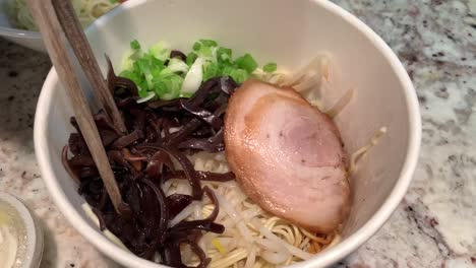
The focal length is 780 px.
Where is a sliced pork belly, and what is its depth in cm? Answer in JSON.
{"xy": [288, 155], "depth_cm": 36.0}
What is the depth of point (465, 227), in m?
0.388
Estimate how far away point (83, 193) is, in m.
0.349
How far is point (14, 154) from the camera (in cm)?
41.3
